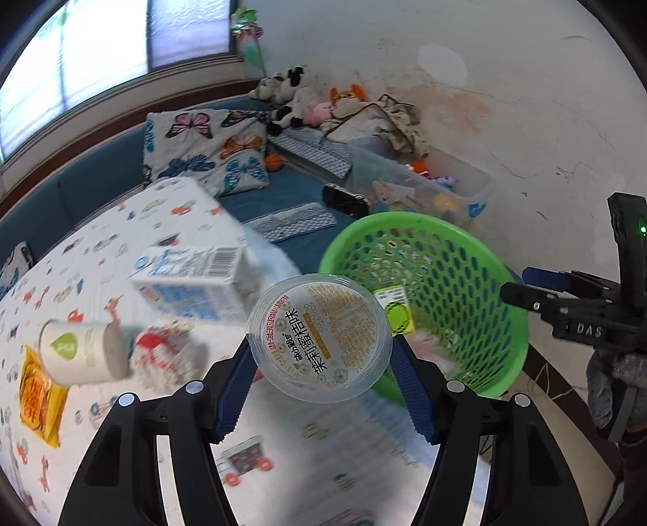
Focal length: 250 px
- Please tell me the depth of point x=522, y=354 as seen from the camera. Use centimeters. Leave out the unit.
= 20.0
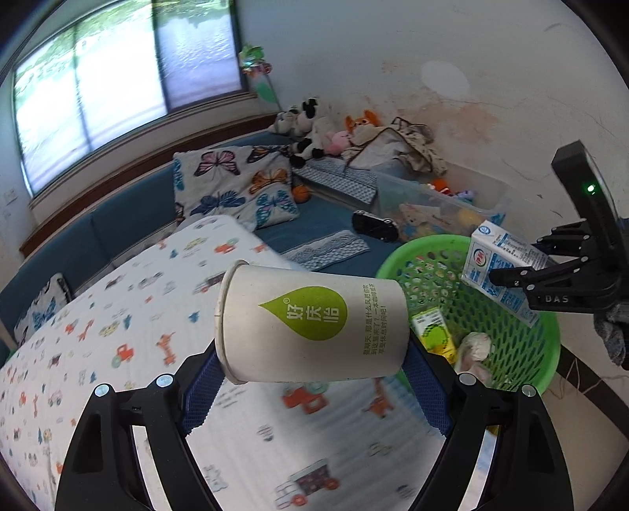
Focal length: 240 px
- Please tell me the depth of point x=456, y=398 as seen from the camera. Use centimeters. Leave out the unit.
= 6.3
